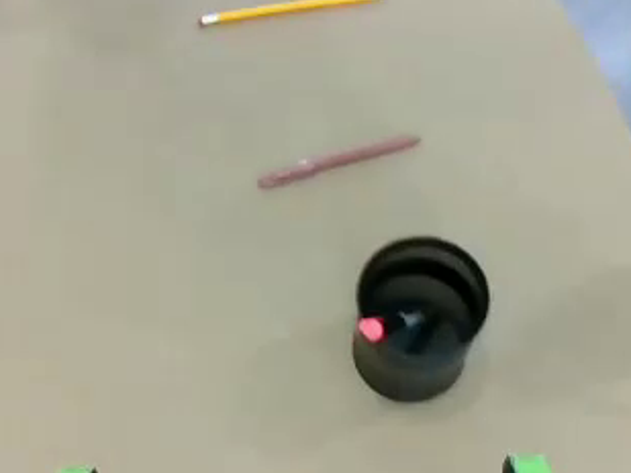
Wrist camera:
> What's the range from the camera to the surface at x=358, y=11? No need to be exact.
70 centimetres
> What's the range from the camera to the surface at x=419, y=276? No need to be exact.
49 centimetres
> What's the range from the camera to the surface at x=352, y=47? No need to be exact.
68 centimetres
> What's the range from the camera to the surface at x=601, y=433? No need to be exact.
50 centimetres
> What's the range from the camera to the surface at x=103, y=37? No need to be exact.
70 centimetres
> What's the range from the camera to the surface at x=629, y=43? No need to be exact.
192 centimetres
> Give me the depth of the surface at x=121, y=149. No need to be exact.
63 centimetres
> Compute the norm of the vector from the surface at x=121, y=149 to the surface at x=419, y=276. No need to be exact.
29 centimetres
